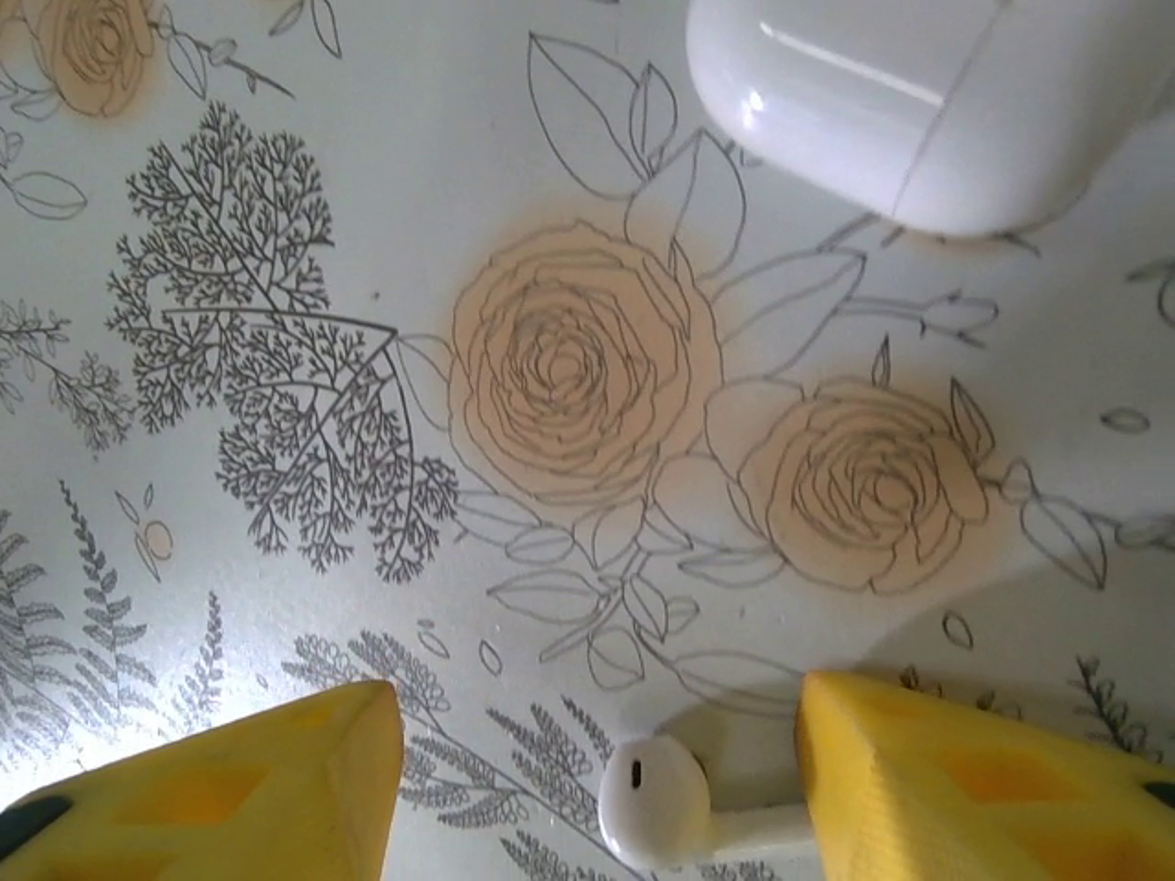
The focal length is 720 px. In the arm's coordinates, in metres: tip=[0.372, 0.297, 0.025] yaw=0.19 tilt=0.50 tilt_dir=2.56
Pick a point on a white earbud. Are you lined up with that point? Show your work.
White earbud: at (658, 825)
Where the gripper would land: (627, 681)
Error right in the image ≈ 0.006 m
Error up in the image ≈ -0.016 m
Image right, in the arm's axes = (cos(yaw), sin(yaw)) = (cos(0.19), sin(0.19)) = (0.982, 0.189)
Image up, in the arm's axes = (-sin(yaw), cos(yaw)) = (-0.189, 0.982)
Move = error right × image right + error up × image up = 0.006 × (0.982, 0.189) + (-0.016) × (-0.189, 0.982) = (0.009, -0.015) m
Goal = tip + move = (0.372, 0.297) + (0.009, -0.015) = (0.381, 0.282) m
Length of the move = √(0.009² + (-0.015)²) = 0.017 m
Lined up (within 0.02 m)? 0.017 < 0.02, so yes
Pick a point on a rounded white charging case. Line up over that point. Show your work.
Rounded white charging case: at (961, 118)
Where the gripper would land: (627, 681)
Error right in the image ≈ 0.038 m
Error up in the image ≈ 0.066 m
Image right, in the arm's axes = (cos(yaw), sin(yaw)) = (cos(0.19), sin(0.19)) = (0.982, 0.189)
Image up, in the arm's axes = (-sin(yaw), cos(yaw)) = (-0.189, 0.982)
Move = error right × image right + error up × image up = 0.038 × (0.982, 0.189) + 0.066 × (-0.189, 0.982) = (0.025, 0.072) m
Goal = tip + move = (0.372, 0.297) + (0.025, 0.072) = (0.397, 0.369) m
Length of the move = √(0.025² + 0.072²) = 0.076 m
Already lined up (within 0.02 m)? 0.076 ≥ 0.02, so no
